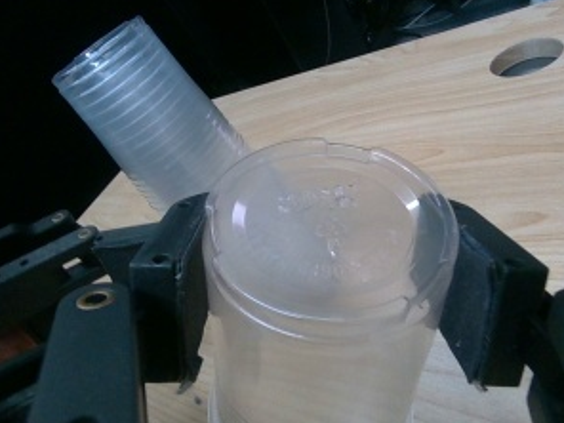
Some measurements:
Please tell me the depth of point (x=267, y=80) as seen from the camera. 168.4 centimetres
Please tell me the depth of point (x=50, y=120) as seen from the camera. 104.0 centimetres
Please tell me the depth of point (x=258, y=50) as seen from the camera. 160.6 centimetres
